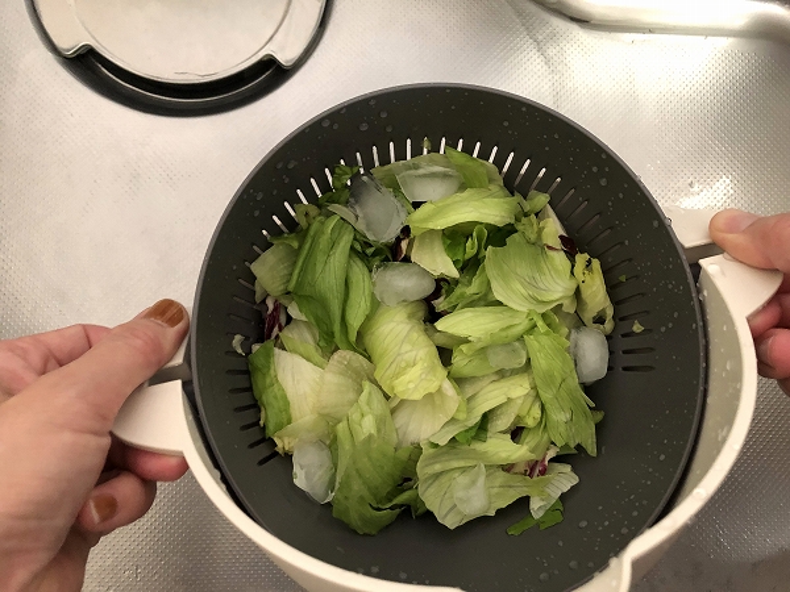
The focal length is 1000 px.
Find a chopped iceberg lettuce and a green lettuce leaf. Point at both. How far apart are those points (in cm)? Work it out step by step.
Chopped iceberg lettuce: at (428, 344), depth: about 44.0 cm
Green lettuce leaf: at (368, 465), depth: about 42.1 cm
Gap across the image: about 5.6 cm
Depth gap = 44.0 - 42.1 = 1.9 cm
Straight-line distance = sqrt(gap across the image^2 + depth gap^2) = sqrt(5.6^2 + 1.9^2) = 5.9 cm
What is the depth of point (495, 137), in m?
0.446
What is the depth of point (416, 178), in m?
0.452
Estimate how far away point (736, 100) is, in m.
0.538
